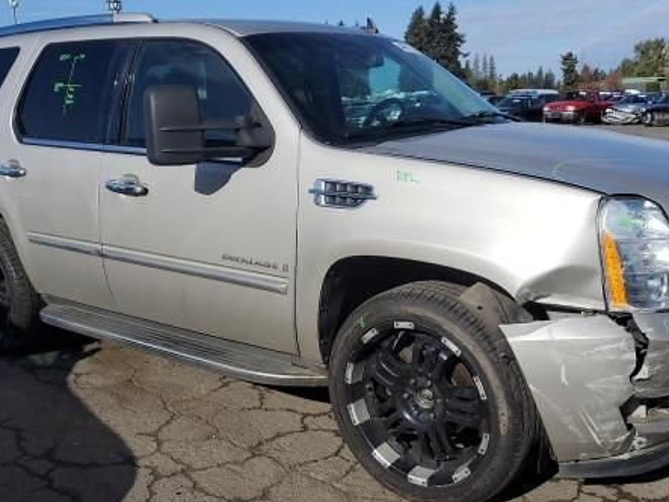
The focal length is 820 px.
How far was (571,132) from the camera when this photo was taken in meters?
3.84

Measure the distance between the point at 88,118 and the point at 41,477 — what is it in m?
1.84

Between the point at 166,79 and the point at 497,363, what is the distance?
220 centimetres

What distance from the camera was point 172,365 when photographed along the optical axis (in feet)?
15.8

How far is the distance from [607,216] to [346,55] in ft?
5.89

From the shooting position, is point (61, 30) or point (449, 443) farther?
point (61, 30)

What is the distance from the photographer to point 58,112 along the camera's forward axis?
443cm

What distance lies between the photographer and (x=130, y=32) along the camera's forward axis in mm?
4193

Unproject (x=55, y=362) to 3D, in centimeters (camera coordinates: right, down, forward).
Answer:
(-169, 67, 490)

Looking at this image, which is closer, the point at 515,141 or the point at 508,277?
the point at 508,277

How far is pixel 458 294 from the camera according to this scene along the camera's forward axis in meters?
3.04

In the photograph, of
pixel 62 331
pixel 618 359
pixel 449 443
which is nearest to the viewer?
pixel 618 359

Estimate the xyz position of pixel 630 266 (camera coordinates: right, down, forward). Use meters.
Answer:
(0.99, 0.05, 2.75)

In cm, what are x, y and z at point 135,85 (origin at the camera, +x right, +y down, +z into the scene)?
(-100, -83, 409)

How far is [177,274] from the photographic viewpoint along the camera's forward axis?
385 cm

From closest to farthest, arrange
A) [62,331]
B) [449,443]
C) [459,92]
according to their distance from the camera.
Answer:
[449,443] < [459,92] < [62,331]

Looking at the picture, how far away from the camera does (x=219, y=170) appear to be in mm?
3605

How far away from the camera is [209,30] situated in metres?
3.87

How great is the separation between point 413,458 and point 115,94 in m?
2.34

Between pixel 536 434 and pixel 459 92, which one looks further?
pixel 459 92

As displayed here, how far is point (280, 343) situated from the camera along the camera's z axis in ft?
11.9

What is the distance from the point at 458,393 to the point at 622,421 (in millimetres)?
606

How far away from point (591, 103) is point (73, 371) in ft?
122
